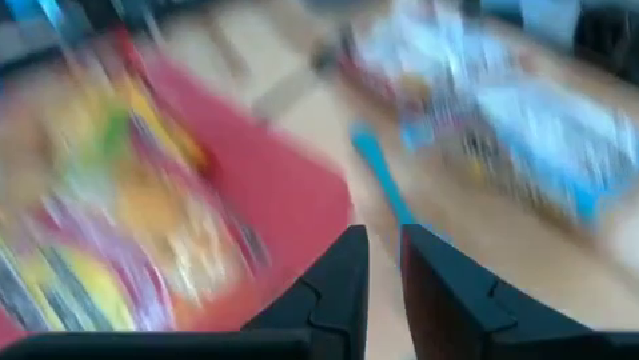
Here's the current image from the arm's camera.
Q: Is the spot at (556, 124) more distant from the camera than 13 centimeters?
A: Yes
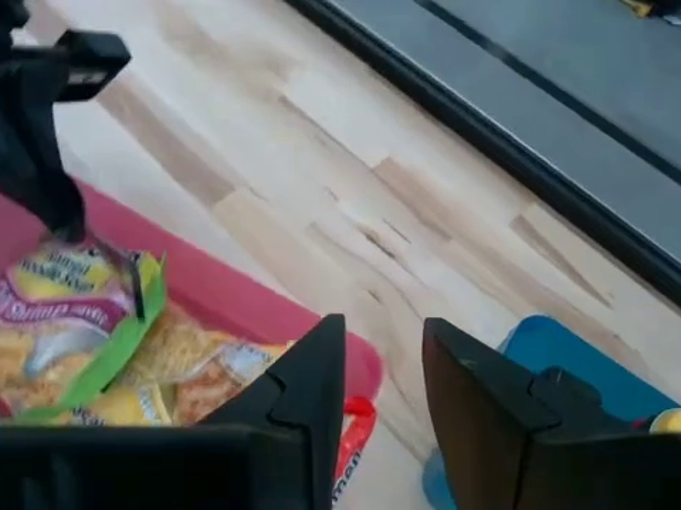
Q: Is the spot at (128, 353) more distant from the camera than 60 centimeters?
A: No
